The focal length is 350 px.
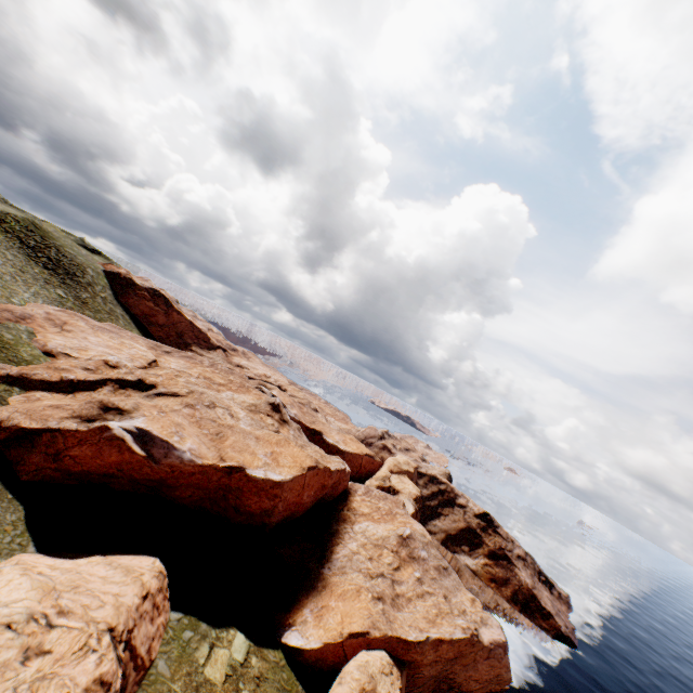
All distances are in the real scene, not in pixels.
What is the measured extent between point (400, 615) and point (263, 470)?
59.6ft

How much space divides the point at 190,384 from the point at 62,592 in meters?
25.2

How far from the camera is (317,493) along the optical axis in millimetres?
43469

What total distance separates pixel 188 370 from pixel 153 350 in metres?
5.95

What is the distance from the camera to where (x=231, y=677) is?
22.5 meters

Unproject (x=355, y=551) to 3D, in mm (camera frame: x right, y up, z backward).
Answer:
(1063, -23706, -40031)

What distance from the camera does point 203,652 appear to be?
22.5 metres

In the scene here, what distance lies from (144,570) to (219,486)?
9.79 meters

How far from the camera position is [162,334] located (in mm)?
66812

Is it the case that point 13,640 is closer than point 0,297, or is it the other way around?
point 13,640

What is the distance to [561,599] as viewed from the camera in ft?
228

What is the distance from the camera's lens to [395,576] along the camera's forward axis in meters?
37.8

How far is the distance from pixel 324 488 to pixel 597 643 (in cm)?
6115

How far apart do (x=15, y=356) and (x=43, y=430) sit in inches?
443

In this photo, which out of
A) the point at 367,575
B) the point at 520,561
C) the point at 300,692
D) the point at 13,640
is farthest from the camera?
the point at 520,561

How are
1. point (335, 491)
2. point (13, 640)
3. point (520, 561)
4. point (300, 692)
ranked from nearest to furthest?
point (13, 640) → point (300, 692) → point (335, 491) → point (520, 561)

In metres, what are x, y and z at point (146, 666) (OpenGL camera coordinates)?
(-11.17, -17.89, -19.38)

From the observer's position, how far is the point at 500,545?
65000 mm

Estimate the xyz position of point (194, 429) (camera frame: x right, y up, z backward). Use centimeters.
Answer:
(-1500, -817, -3416)

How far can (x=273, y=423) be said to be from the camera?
2000 inches

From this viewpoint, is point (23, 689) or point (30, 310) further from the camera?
point (30, 310)

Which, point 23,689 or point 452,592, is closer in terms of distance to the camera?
point 23,689

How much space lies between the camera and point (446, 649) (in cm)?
3044
